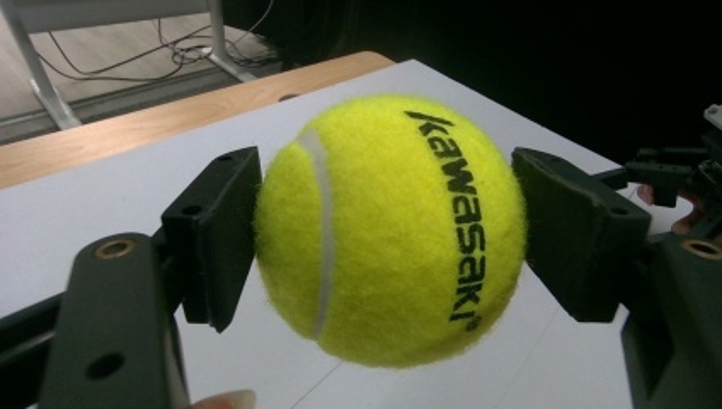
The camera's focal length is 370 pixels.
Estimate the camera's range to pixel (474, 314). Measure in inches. 3.3 in.
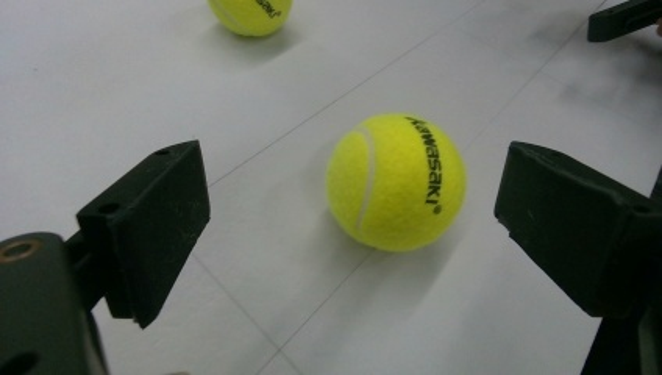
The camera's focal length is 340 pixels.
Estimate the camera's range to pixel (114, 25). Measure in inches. 10.8 in.
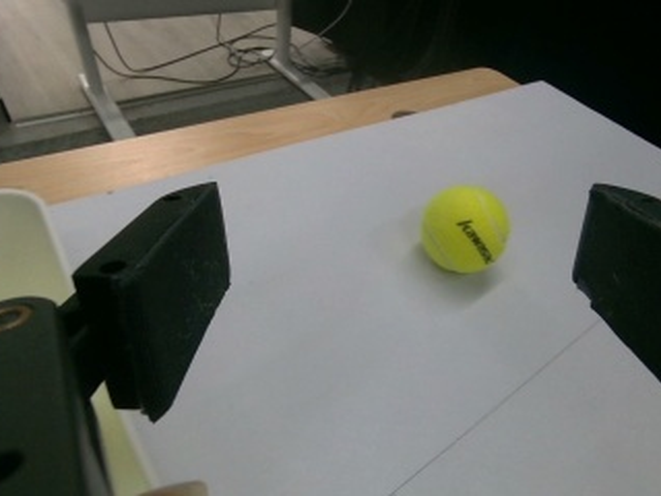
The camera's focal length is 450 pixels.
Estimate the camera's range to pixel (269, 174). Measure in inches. 16.3 in.
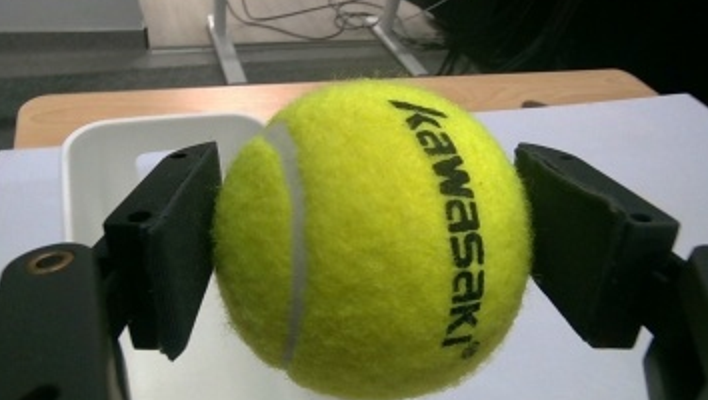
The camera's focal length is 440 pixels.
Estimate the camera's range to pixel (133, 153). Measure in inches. 9.0 in.
